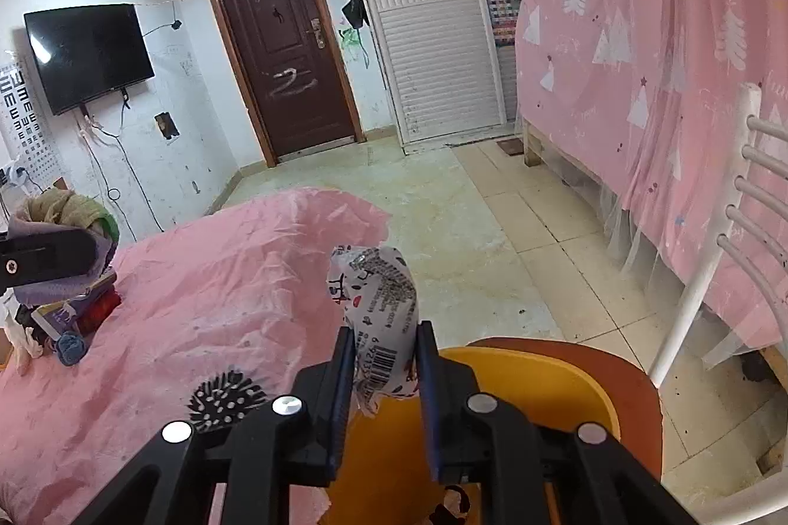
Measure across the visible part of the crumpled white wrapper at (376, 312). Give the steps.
Actual span ≈ 5.4 cm
Edge pixels: (362, 247), (396, 397)
Span in the image = sqrt((396 - 362)^2 + (397 - 247)^2) = 154 px
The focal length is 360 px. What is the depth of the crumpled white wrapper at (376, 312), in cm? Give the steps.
Depth = focal length * actual span / span in the image = 360 * 5.4 / 154 = 12.6 cm
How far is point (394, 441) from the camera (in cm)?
32.2
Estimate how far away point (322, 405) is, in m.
0.083
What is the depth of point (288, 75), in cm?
271.0
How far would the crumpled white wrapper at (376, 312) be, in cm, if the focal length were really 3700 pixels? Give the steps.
Depth = focal length * actual span / span in the image = 3700 * 5.4 / 154 = 129.7 cm
